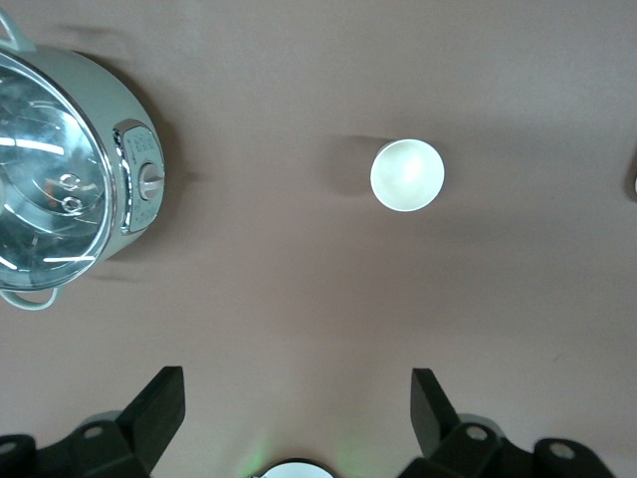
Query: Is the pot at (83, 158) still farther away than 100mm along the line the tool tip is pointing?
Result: Yes
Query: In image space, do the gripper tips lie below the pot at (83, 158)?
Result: Yes
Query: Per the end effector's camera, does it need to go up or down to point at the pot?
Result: Up
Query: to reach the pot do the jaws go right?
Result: No
